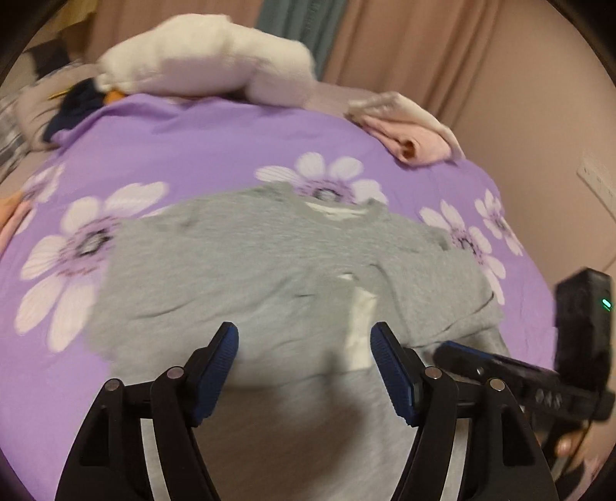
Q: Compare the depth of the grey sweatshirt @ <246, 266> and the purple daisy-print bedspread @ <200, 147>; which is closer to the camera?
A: grey sweatshirt
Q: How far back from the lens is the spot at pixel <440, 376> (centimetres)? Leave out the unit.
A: 7.1
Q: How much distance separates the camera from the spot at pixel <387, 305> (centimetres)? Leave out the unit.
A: 25.0
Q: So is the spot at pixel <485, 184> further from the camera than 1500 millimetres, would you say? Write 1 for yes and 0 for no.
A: 0
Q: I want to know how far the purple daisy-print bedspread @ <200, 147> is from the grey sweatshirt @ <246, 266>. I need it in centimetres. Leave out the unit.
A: 27.9
